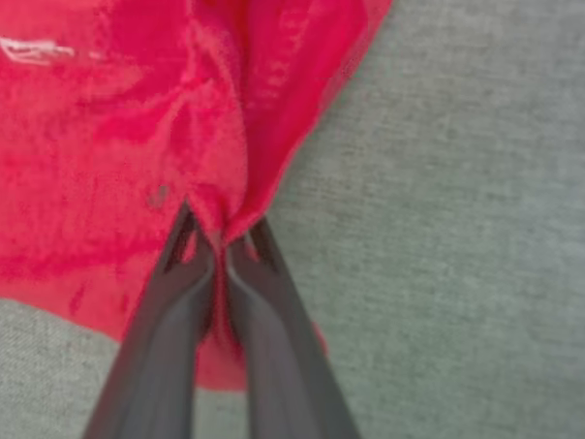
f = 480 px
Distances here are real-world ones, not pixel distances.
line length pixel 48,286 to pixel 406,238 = 0.089 metres
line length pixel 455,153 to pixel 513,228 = 0.020 metres
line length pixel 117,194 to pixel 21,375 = 0.061 metres
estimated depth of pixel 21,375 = 0.124 metres
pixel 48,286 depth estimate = 0.116 metres
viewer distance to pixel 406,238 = 0.111 metres
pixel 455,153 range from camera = 0.108 metres
